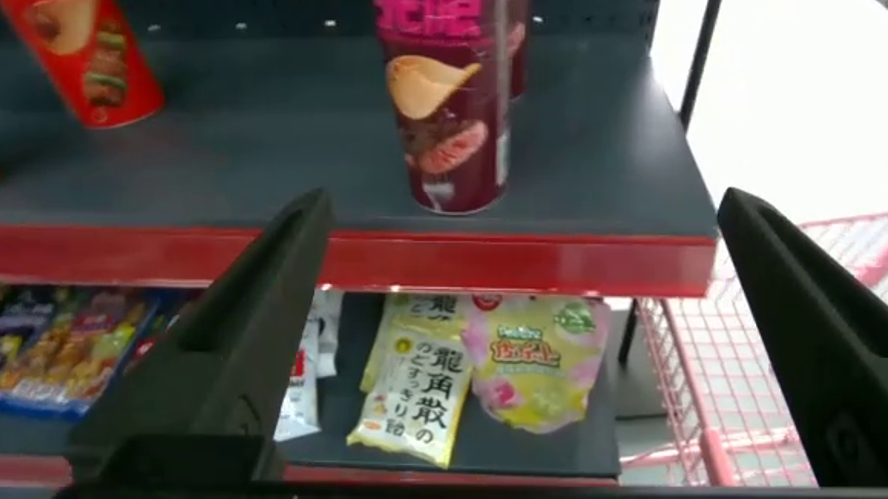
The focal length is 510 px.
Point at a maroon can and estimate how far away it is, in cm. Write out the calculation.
Pixel: (448, 85)
Opposite edges: (387, 81), (508, 76)
Size in pixels = √((508 - 387)² + (81 - 76)²) = 121 px
True size ≈ 6.4 cm
Distance = focal length · true size / size in pixels = 510 · 6.4 / 121 = 27.0 cm
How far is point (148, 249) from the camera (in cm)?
33.1
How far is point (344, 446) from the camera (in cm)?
63.5
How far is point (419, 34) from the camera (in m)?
0.241
